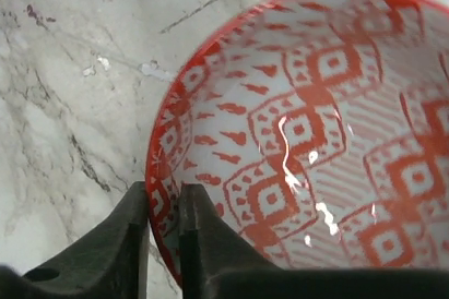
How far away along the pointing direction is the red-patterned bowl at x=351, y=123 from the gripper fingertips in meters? about 0.022 metres
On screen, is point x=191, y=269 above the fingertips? no
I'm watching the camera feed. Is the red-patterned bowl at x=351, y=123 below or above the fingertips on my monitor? above
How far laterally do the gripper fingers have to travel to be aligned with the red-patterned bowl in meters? right by 0.068 metres
